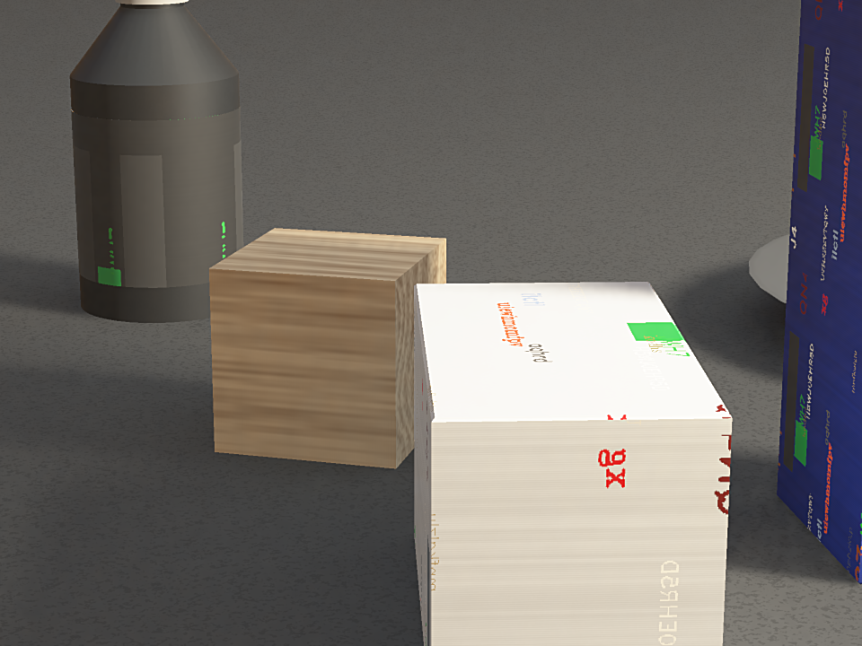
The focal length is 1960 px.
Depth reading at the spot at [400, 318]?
Approx. 0.624 m
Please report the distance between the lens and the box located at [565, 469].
Approx. 0.438 m
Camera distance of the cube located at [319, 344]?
Approx. 0.628 m
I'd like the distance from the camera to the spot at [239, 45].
Approx. 1.679 m
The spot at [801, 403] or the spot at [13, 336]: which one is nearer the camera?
The spot at [801, 403]
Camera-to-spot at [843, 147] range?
Approx. 0.537 m
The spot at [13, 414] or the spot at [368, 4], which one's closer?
The spot at [13, 414]
